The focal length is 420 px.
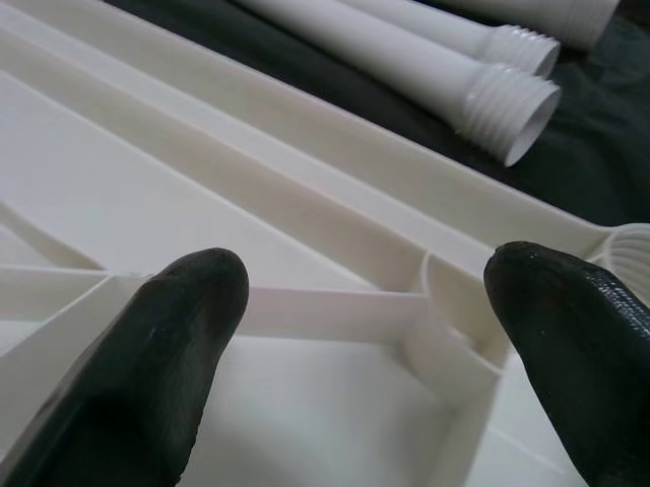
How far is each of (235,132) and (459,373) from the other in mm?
145

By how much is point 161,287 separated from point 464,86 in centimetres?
20.5

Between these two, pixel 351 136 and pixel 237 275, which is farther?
pixel 351 136

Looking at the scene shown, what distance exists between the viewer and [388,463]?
0.120m

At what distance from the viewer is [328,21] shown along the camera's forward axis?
0.878ft

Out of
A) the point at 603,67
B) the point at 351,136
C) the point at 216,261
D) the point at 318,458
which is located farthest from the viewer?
the point at 603,67

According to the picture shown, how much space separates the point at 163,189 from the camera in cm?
18.0

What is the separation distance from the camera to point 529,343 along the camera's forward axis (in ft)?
0.275

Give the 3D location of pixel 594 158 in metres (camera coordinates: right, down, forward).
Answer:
(0.145, -0.047, 0.229)

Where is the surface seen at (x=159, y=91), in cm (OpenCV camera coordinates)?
(-9.0, -7.9, 21.1)

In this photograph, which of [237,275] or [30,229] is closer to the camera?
[237,275]

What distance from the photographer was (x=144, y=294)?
0.230ft

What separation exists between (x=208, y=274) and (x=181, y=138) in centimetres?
13.6

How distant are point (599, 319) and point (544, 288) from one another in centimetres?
1.4

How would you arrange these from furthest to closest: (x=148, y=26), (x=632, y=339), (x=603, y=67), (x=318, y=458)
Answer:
(x=603, y=67), (x=148, y=26), (x=318, y=458), (x=632, y=339)

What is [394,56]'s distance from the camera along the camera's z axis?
24.6 centimetres

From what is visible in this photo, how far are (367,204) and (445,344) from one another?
0.068 metres

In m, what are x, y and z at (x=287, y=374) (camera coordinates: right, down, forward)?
(-0.015, 0.043, 0.136)

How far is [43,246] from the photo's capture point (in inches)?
5.97

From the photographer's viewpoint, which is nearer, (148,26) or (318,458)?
(318,458)

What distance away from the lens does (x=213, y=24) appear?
0.914 feet

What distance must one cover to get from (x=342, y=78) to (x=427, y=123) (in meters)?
0.061

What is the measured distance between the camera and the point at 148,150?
0.635 feet
